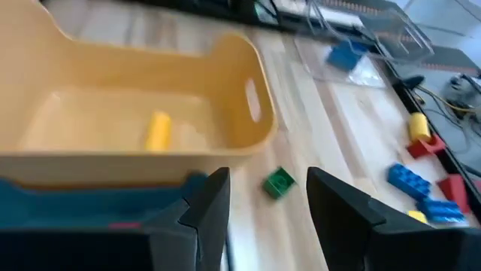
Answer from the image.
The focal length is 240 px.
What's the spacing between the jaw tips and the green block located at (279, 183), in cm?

22.3 centimetres

